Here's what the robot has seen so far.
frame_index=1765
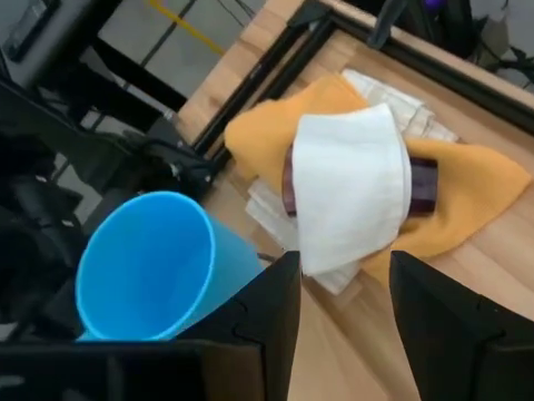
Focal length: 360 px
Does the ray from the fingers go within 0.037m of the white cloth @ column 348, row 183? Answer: no
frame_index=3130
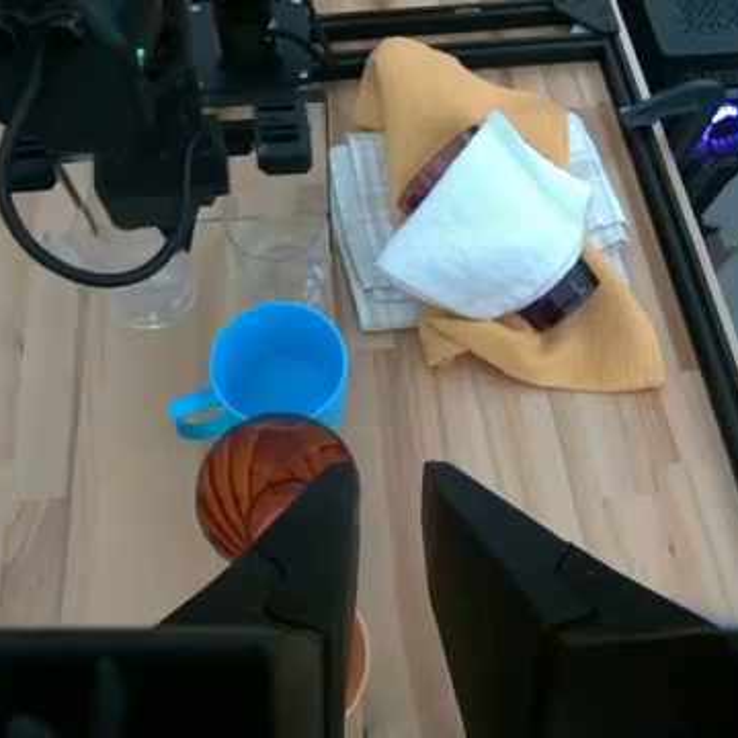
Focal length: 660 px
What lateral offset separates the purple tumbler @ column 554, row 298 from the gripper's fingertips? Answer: right by 0.161m
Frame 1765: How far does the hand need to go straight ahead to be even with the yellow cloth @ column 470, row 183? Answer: 0.279m
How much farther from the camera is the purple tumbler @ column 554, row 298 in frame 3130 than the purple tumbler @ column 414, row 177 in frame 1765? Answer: 0.147m
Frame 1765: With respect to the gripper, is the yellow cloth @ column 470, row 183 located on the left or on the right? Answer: right
